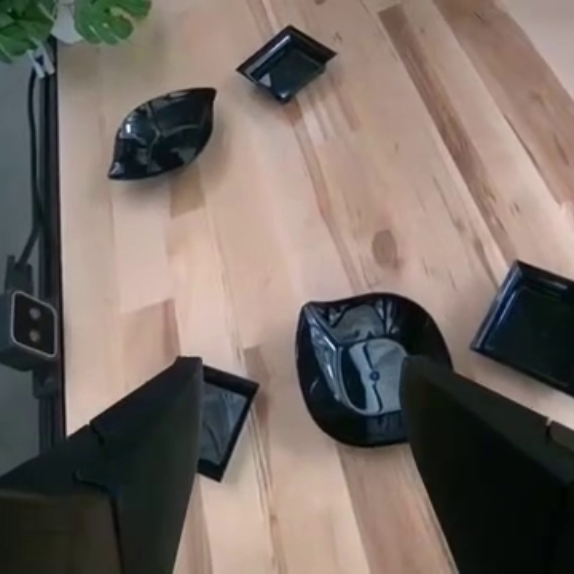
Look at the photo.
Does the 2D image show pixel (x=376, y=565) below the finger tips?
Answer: Yes
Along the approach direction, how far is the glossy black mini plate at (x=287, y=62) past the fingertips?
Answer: 37.6 cm
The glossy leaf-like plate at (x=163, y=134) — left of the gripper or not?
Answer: Yes
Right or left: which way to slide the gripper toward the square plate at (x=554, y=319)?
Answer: Right
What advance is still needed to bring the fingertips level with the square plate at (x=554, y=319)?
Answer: 16.6 cm
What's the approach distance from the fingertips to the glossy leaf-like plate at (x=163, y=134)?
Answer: 34.7 cm
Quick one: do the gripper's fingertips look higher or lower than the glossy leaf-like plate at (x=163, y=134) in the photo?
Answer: Lower
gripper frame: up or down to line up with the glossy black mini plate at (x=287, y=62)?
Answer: Up
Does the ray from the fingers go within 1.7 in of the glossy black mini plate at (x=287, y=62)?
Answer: No
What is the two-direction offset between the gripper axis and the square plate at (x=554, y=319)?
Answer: Right 15.3 cm, down 6.2 cm
